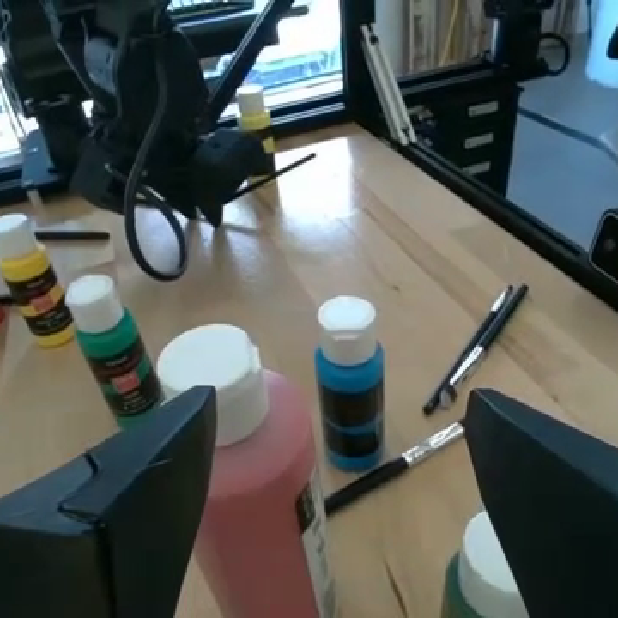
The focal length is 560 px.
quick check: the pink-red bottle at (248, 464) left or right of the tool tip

left

